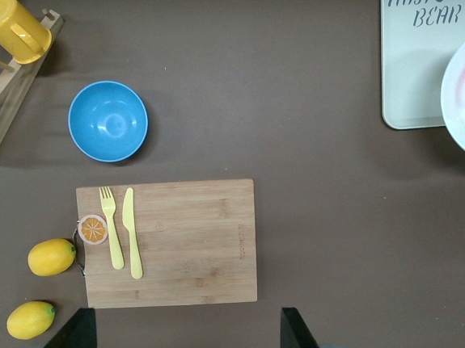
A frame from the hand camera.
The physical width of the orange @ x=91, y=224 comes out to 55 mm.
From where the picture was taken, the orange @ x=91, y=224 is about 580 mm away.
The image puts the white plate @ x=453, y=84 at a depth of 514 mm.
